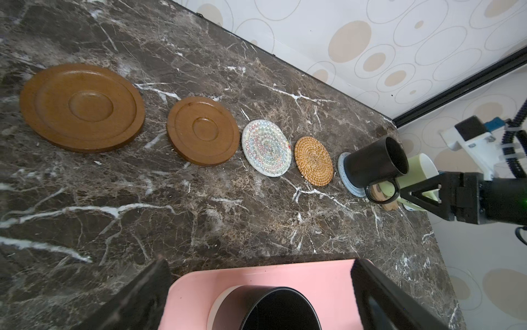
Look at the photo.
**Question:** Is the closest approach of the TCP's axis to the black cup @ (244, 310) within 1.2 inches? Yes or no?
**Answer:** no

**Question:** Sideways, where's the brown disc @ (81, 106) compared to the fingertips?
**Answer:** 8.2 inches to the left

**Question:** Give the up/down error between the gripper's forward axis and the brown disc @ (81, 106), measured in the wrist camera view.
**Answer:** 1.9 inches up

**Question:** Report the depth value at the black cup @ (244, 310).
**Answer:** 5.8 inches

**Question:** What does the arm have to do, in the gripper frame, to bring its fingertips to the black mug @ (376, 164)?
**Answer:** 9.4 inches to the right / 3.1 inches down / 10.7 inches forward

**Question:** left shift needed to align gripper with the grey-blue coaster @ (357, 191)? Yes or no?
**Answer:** no

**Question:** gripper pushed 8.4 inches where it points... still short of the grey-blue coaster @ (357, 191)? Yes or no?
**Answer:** yes

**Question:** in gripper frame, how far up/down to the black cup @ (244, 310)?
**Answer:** 3.0 inches down

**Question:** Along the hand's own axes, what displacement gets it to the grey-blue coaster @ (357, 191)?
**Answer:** 9.1 inches to the right / 6.1 inches down / 11.6 inches forward

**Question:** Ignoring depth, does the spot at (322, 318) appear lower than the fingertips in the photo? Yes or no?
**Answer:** yes

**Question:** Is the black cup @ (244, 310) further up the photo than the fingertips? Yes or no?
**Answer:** no

